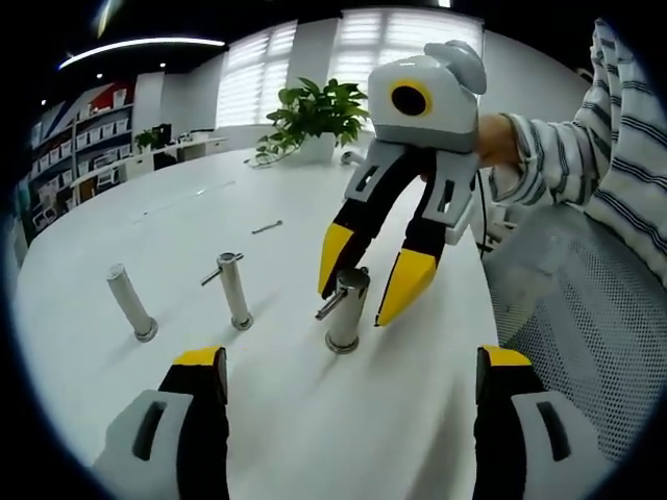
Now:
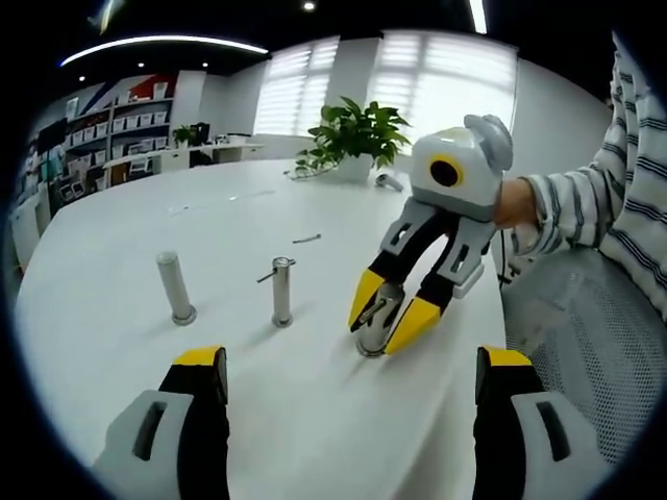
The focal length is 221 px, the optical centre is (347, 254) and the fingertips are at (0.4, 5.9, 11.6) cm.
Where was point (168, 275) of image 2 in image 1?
[119, 291]
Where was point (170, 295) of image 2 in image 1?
[126, 311]
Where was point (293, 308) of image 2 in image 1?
[251, 307]
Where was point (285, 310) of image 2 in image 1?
[241, 311]
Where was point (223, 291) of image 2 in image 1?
[181, 297]
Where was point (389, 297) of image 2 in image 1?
[349, 286]
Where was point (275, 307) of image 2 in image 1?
[231, 309]
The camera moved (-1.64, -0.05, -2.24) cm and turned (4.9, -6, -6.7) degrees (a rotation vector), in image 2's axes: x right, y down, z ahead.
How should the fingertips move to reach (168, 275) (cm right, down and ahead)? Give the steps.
Same point in image 1: (119, 291)
Lens distortion: too large to triangulate
Depth by eye ≈ 12.7 cm
Right of the camera ≈ -13.7 cm
Down from the camera ≈ 1.6 cm
From the fingertips = (right, down, depth) - fingertips = (-13.7, 1.6, 12.7) - (0.4, 5.9, 11.6) = (-14.1, -4.3, 1.1) cm
Is that point where the fingertips would close? no
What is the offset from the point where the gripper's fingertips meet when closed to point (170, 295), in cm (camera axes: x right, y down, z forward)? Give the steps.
Same point in image 1: (126, 311)
Lens distortion: too large to triangulate
Depth by eye ≈ 13.5 cm
Right of the camera ≈ -14.4 cm
Down from the camera ≈ 3.3 cm
From the fingertips = (right, down, depth) - fingertips = (-14.4, 3.3, 13.5) - (0.4, 5.9, 11.6) = (-14.8, -2.6, 1.9) cm
Is that point where the fingertips would close? no
